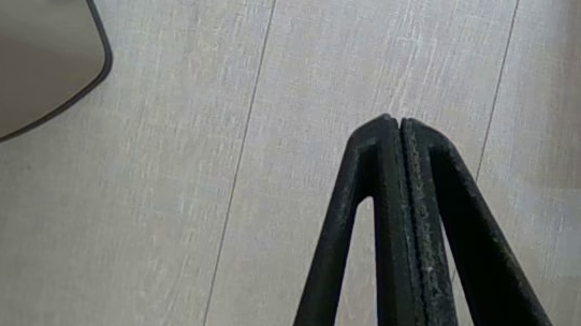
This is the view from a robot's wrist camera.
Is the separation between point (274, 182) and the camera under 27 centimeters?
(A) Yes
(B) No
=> (B)
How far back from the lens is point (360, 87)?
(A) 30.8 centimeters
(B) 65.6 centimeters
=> (B)
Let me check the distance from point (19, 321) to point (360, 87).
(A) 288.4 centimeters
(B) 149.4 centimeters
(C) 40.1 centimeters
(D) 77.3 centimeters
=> (C)
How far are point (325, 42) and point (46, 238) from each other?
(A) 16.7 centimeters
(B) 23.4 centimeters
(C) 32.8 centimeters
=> (C)
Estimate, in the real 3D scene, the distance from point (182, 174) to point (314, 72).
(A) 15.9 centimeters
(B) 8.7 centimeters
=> (A)
